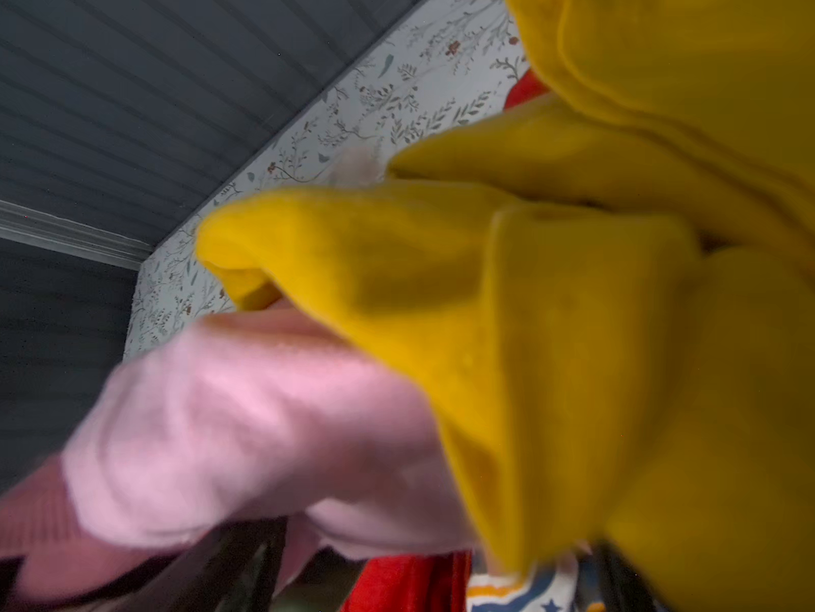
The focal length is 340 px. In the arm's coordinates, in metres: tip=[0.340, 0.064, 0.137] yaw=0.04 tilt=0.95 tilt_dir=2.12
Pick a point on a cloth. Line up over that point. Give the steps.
Cloth: pixel (407, 583)
Going straight down, the gripper lands at: (561, 456)
Offset right in the image ≈ -0.067 m
Offset up in the image ≈ -0.053 m
Image right, in the arm's axes = (cos(yaw), sin(yaw)) = (cos(0.04), sin(0.04)) = (0.999, 0.040)
Image up, in the arm's axes = (-sin(yaw), cos(yaw)) = (-0.040, 0.999)
Move = offset right * image right + offset up * image up = -0.067 * (0.999, 0.040) + (-0.053) * (-0.040, 0.999) = (-0.065, -0.056) m
Target = tip + move = (0.340, 0.064) + (-0.065, -0.056) = (0.275, 0.008) m
Length of the move = sqrt((-0.065)^2 + (-0.056)^2) = 0.086 m
Already lined up (within 0.02 m)? 0.086 >= 0.02, so no
